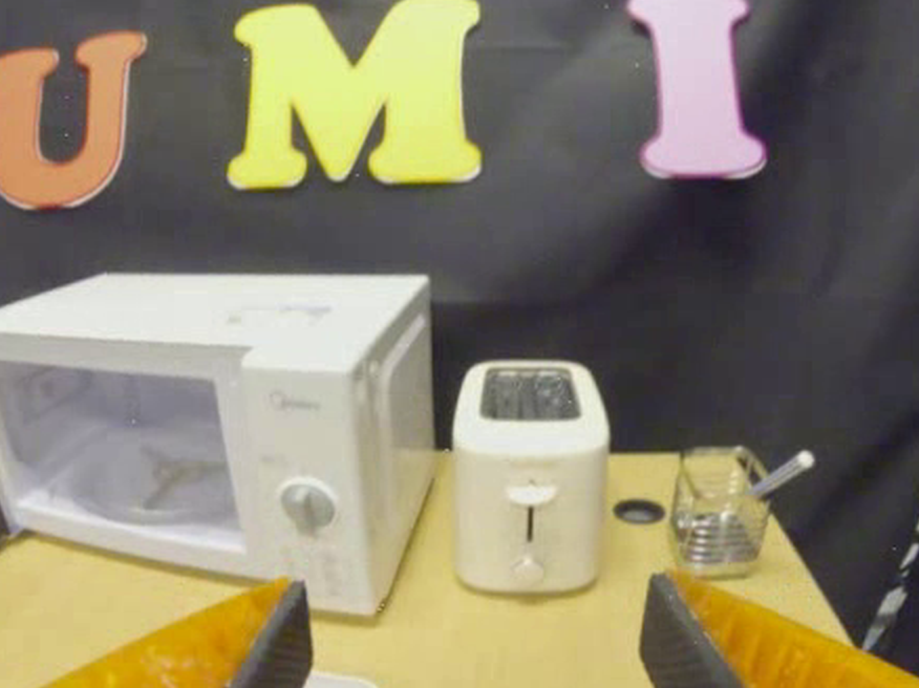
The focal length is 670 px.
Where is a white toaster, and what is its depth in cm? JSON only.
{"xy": [531, 422], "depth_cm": 53.3}
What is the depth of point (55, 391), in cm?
65.0
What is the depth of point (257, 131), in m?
0.893
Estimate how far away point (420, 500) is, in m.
0.647
